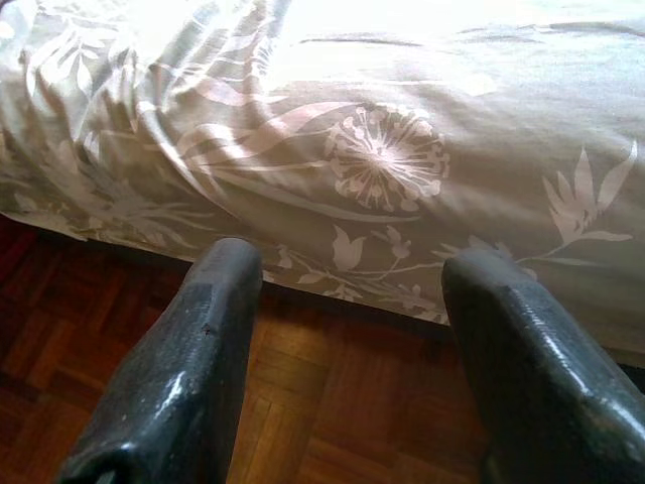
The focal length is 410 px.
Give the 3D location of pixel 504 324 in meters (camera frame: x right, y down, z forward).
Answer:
(0.032, 0.015, 0.071)

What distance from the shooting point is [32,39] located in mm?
417

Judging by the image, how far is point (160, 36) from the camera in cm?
37.1

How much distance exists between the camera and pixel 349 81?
302 mm

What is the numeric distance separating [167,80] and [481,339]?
35.0 centimetres

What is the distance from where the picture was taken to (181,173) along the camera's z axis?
341 mm

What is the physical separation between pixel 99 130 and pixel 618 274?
429mm

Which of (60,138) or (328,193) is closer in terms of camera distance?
(328,193)

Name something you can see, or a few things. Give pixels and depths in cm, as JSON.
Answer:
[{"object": "wooden floor", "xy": [333, 404], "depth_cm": 62.6}]

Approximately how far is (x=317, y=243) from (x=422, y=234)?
0.312 feet

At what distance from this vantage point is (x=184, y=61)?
352mm

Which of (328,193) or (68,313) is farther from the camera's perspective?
(68,313)

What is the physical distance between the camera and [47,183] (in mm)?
444

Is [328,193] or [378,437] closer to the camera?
[328,193]

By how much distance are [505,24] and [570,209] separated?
14.2 centimetres

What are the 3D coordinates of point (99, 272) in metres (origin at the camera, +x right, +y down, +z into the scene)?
(-0.459, 0.067, 0.844)

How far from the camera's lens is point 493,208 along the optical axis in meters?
0.27

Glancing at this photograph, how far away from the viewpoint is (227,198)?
34.4 centimetres
